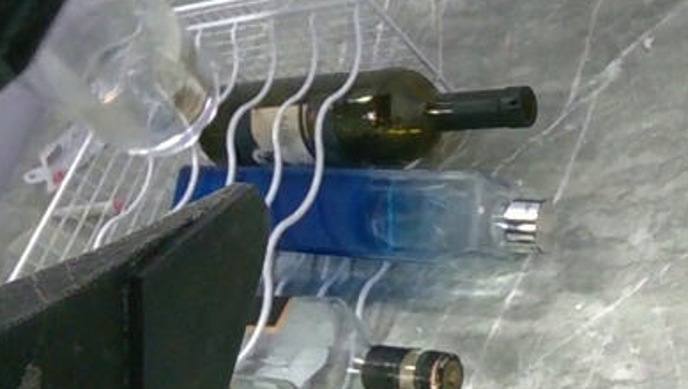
Q1. Guess how far pixel (687,38) is from the lens. I need it in mm. Roughly is fine.
A1. approximately 508 millimetres

Q2. Compute the depth of pixel (515,96) in camera coordinates. I need it in mm. Roughly is fine.
A2. approximately 510 millimetres

Q3. Which has the larger depth value, pixel (678,308) or pixel (119,317)?
A3. pixel (678,308)

Q4. How far back from the lens is pixel (53,0) in mm? Roughly is fine.
A4. approximately 369 millimetres

Q5. What is the distance between the camera and pixel (407,52) in mm? Roughly is fine.
A5. approximately 682 millimetres

Q6. What's the distance between pixel (53,0) and pixel (119,317) in mm? Roughly is fine.
A6. approximately 299 millimetres

